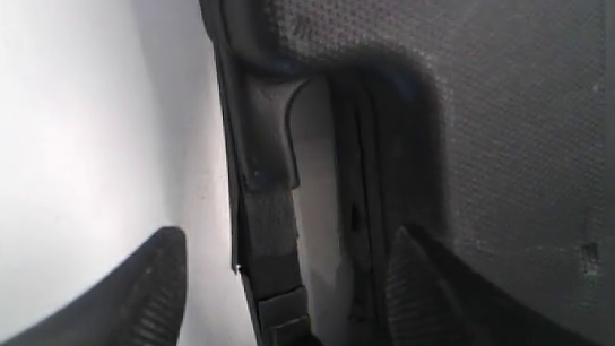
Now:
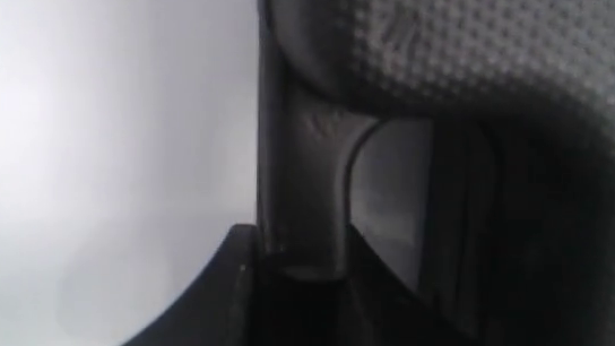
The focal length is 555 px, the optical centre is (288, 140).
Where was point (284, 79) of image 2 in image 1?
moved
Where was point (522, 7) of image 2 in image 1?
moved
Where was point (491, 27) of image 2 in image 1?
moved
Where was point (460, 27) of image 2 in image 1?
moved
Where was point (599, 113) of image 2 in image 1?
moved
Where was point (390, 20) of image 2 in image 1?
moved
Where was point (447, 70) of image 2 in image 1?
moved
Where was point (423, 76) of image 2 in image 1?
moved
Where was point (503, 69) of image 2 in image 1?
moved
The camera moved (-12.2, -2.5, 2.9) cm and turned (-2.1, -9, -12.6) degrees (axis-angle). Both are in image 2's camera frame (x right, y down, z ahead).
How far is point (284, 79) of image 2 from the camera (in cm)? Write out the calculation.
Match in image 1: it moved, so can't triangulate
Depth: about 8.6 cm
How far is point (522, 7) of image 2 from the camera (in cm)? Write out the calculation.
Match in image 1: it moved, so can't triangulate
Depth: about 7.0 cm
